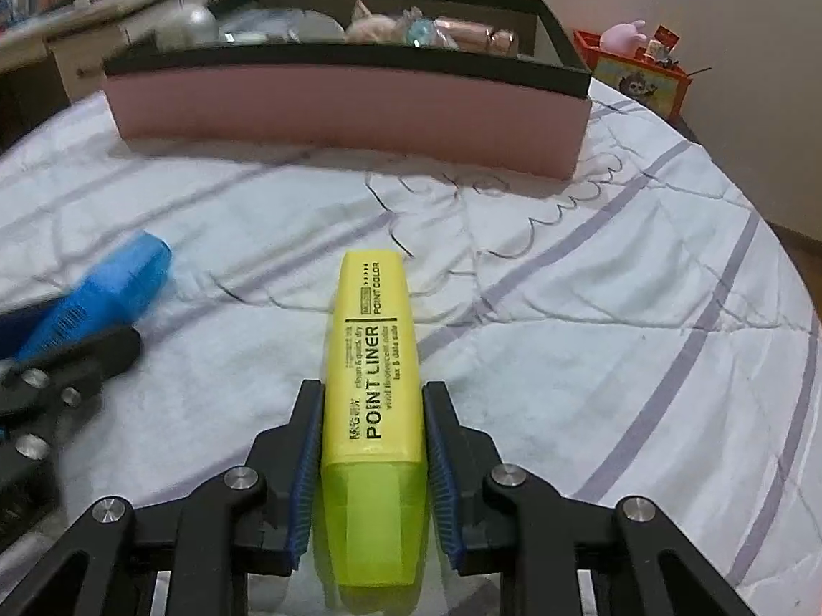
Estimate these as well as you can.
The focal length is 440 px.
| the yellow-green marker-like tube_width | 0.9 inches |
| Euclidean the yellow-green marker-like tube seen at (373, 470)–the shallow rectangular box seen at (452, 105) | 6.5 inches |
